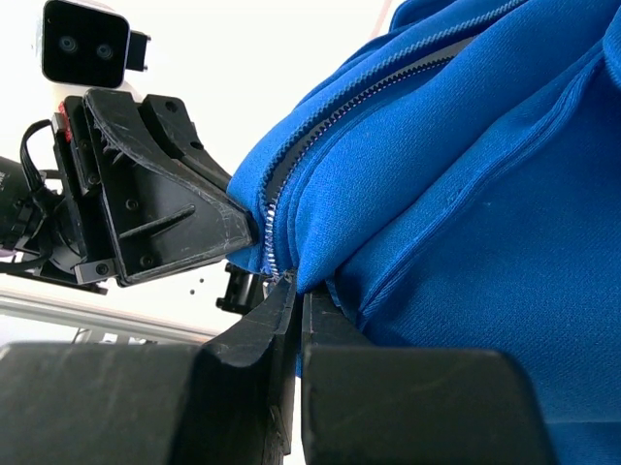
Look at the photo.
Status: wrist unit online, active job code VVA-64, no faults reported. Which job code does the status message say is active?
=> VVA-64
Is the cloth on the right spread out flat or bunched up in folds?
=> bunched up in folds
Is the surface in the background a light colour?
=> Yes, the surface in the background is white.
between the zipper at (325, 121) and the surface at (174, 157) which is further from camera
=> It's the surface at (174, 157).
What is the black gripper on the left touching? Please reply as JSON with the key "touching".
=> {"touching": "blue fabric"}
